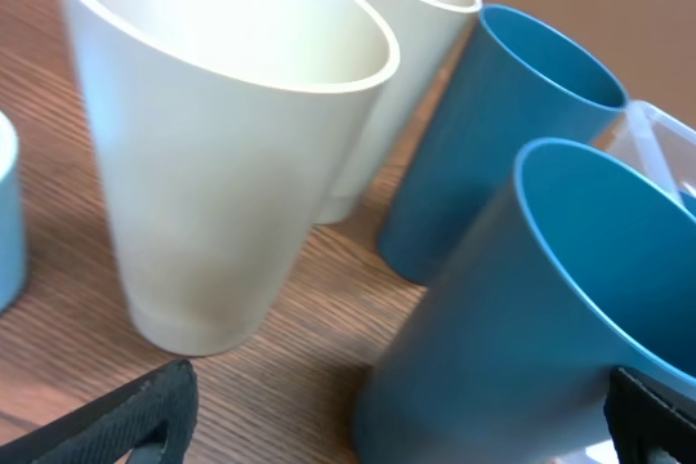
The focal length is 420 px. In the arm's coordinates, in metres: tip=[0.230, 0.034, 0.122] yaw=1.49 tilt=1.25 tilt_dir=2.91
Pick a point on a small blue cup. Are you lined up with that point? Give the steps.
Small blue cup: pixel (7, 210)
Where the gripper would land if lowered vertically: below the image
Error right in the image ≈ -0.128 m
Error up in the image ≈ 0.071 m
Image right, in the arm's axes = (cos(yaw), sin(yaw)) = (cos(1.49), sin(1.49)) = (0.081, 0.997)
Image up, in the arm's axes = (-sin(yaw), cos(yaw)) = (-0.997, 0.081)
Move = error right × image right + error up × image up = -0.128 × (0.081, 0.997) + 0.071 × (-0.997, 0.081) = (-0.081, -0.122) m
Goal = tip + move = (0.230, 0.034) + (-0.081, -0.122) = (0.149, -0.088) m
Length of the move = √((-0.081)² + (-0.122)²) = 0.146 m
Lined up (within 0.02 m)? 0.146 ≥ 0.02, so no
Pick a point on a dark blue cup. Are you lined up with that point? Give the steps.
Dark blue cup: pixel (530, 90)
Where the gripper would land if lowered vertically: below the image
Error right in the image ≈ 0.053 m
Error up in the image ≈ 0.138 m
Image right, in the arm's axes = (cos(yaw), sin(yaw)) = (cos(1.49), sin(1.49)) = (0.081, 0.997)
Image up, in the arm's axes = (-sin(yaw), cos(yaw)) = (-0.997, 0.081)
Move = error right × image right + error up × image up = 0.053 × (0.081, 0.997) + 0.138 × (-0.997, 0.081) = (-0.133, 0.064) m
Goal = tip + move = (0.230, 0.034) + (-0.133, 0.064) = (0.097, 0.098) m
Length of the move = √((-0.133)² + 0.064²) = 0.148 m
Lined up (within 0.02 m)? 0.148 ≥ 0.02, so no
